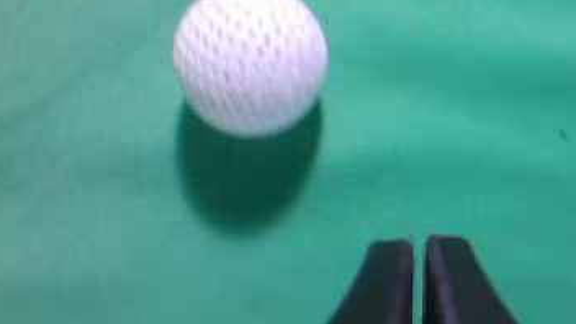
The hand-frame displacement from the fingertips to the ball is 41 mm to the left, 12 mm up and 84 mm forward.
